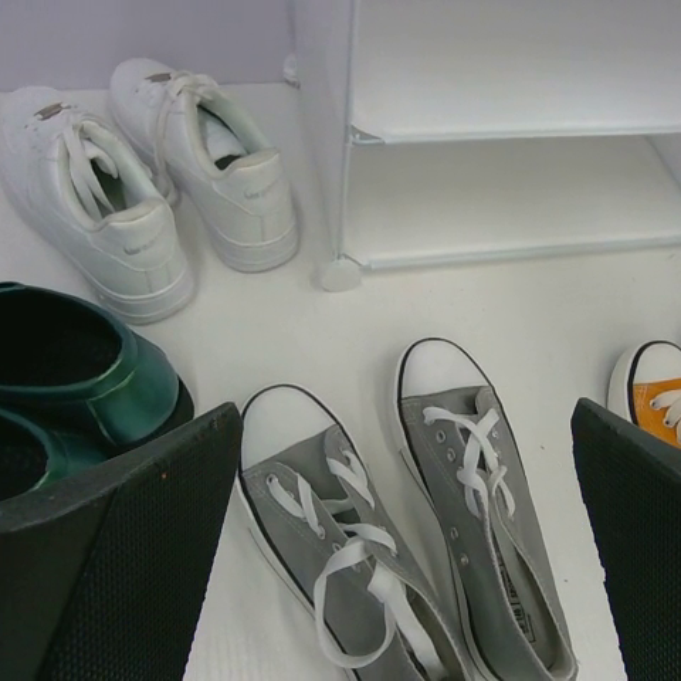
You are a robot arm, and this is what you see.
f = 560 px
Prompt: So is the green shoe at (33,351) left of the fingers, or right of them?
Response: Left.

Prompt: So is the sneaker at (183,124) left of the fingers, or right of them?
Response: Left.

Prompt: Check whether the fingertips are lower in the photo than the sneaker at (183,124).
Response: Yes.

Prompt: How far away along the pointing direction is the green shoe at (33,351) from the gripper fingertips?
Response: 17.0 centimeters.

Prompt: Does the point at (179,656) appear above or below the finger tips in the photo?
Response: Below.

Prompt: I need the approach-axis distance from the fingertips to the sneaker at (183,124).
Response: 34.2 centimeters.

